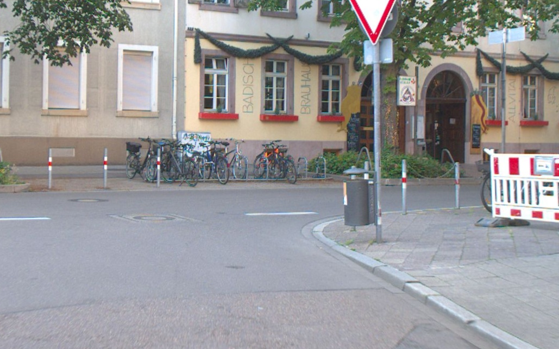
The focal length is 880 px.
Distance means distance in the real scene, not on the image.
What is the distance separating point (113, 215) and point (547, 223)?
7.09 metres

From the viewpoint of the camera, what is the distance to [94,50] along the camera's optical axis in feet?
91.2

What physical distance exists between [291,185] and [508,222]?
1145 cm

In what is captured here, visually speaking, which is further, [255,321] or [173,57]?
[173,57]

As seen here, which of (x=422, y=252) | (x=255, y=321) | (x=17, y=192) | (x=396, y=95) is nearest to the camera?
(x=255, y=321)

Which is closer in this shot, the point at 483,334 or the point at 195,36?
the point at 483,334

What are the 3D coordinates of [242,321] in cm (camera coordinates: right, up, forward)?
(-29, -110, 700)

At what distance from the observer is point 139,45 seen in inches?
1128

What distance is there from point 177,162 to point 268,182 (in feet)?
9.72

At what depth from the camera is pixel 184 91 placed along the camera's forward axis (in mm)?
29606

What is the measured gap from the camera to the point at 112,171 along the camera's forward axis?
86.3 ft

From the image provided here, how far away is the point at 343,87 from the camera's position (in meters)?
33.4

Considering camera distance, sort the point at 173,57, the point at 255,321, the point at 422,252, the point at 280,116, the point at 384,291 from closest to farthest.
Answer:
the point at 255,321
the point at 384,291
the point at 422,252
the point at 173,57
the point at 280,116

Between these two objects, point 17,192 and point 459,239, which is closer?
point 459,239

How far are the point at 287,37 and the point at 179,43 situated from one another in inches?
172

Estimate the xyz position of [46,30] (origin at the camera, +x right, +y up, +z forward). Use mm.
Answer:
(-6170, 3643, 22676)

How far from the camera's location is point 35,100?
26.8 metres

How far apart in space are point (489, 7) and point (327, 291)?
24095 mm

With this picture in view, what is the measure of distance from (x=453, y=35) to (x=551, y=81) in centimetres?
992

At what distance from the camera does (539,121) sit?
38476mm

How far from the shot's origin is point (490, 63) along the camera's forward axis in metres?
37.2

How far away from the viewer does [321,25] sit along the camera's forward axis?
3251 centimetres

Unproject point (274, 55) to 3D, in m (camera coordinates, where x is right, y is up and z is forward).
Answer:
(-0.19, 4.08, 31.46)
